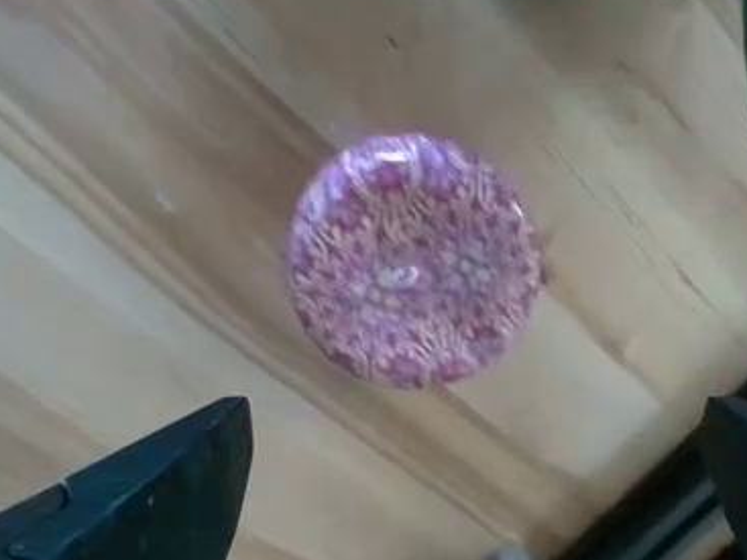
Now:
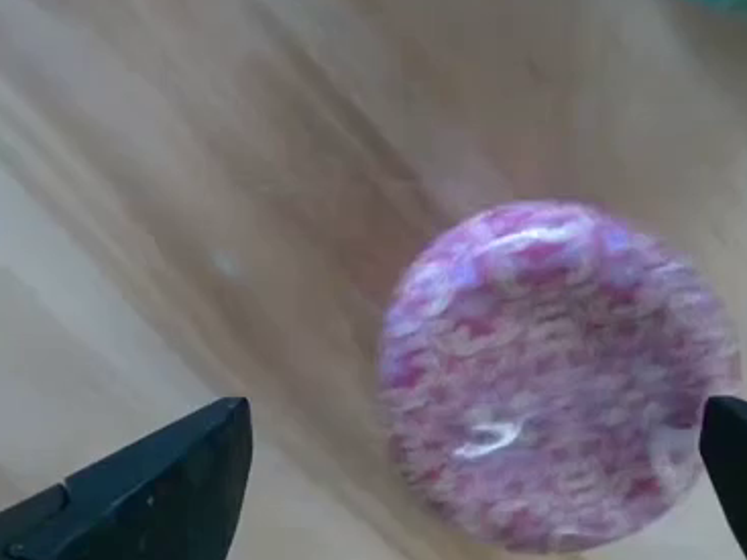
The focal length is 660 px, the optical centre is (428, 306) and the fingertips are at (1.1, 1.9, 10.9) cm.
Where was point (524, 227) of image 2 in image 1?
[373, 152]
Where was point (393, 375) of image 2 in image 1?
[295, 264]
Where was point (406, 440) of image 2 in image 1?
[307, 310]
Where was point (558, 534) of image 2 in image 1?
[427, 372]
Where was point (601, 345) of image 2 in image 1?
[436, 231]
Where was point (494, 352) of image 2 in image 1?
[362, 242]
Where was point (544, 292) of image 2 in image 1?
[391, 197]
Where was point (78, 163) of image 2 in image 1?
[44, 135]
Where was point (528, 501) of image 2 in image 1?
[401, 349]
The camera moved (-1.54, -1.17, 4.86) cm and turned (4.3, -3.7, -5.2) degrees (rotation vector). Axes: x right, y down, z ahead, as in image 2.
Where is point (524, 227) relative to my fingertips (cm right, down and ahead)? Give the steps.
Match in image 1: (373, 152)
Lens distortion: small
Without the rotation = (373, 152) rotated by (-4.3, 3.7, 5.2) degrees = (428, 201)
Shift in x = 428 - 524 = -96 px
Pixels from centre = 428 - 428 = 0 px
Depth = (focal length * move right - pixels from centre * move ahead) / shift = (660 * (-1.54) - 0 * 4.86) / (-96) = (-1016.4 - 0) / (-96) = -1016.4 / (-96) = 10.6 cm
Right of the camera = (x - centre x) * depth / focal length = (524 - 428) * 10.6 / 660 = 1.5 cm
Down from the camera = (y - centre y) * depth / focal length = (227 - 306) * 10.6 / 660 = -1.3 cm
From the fingertips = (right, down, depth) - fingertips = (1.5, -1.3, 10.6) - (1.1, 1.9, 10.9) = (0.4, -3.2, -0.3) cm
Between the fingers? no
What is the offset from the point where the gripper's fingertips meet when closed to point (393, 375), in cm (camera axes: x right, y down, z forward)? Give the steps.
Match in image 1: (295, 264)
Lens distortion: small
Without the rotation = (295, 264) rotated by (-4.3, 3.7, 5.2) degrees = (341, 304)
Shift in y = 304 - 375 = -71 px
Pixels from centre = 304 - 306 = -2 px
Depth = (focal length * move down - pixels from centre * move ahead) / shift = (660 * (-1.17) - (-2) * 4.86) / (-71) = (-772.2 - (-9.72)) / (-71) = -762.48 / (-71) = 10.7 cm
Right of the camera = (x - centre x) * depth / focal length = (393 - 428) * 10.7 / 660 = -0.6 cm
Down from the camera = (y - centre y) * depth / focal length = (375 - 306) * 10.7 / 660 = 1.1 cm
From the fingertips = (right, down, depth) - fingertips = (-0.6, 1.1, 10.7) - (1.1, 1.9, 10.9) = (-1.7, -0.8, -0.2) cm
Between the fingers? yes
